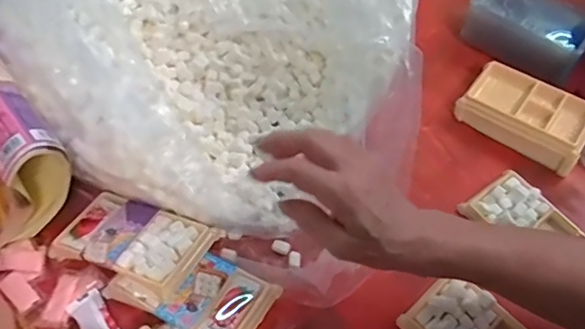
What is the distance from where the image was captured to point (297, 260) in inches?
19.16

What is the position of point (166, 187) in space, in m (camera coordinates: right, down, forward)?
(-0.110, 0.021, 0.480)

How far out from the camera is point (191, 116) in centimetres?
54.0

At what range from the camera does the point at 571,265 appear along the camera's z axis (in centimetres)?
36.3

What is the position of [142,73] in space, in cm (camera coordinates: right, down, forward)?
(-14.0, -8.6, 52.0)

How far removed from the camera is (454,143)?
568 millimetres

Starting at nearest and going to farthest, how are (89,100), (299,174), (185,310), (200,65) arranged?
(299,174) → (185,310) → (89,100) → (200,65)

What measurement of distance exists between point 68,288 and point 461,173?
1.305 feet

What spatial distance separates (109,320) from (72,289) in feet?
0.151

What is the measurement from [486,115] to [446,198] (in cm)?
10.7

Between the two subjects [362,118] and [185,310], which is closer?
[185,310]

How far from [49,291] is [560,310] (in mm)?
434

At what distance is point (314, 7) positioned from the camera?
22.55 inches

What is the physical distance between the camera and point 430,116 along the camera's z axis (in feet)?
1.933

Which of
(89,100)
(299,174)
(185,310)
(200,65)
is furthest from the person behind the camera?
(200,65)

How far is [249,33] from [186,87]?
0.092 metres

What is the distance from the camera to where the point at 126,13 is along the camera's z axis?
0.544 metres

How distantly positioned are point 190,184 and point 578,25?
493 millimetres

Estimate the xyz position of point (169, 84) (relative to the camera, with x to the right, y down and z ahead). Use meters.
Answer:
(-0.124, -0.082, 0.563)

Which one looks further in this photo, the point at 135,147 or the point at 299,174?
the point at 135,147

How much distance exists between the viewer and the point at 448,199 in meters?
0.530

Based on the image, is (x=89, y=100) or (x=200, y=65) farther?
(x=200, y=65)

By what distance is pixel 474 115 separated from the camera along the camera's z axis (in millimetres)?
565
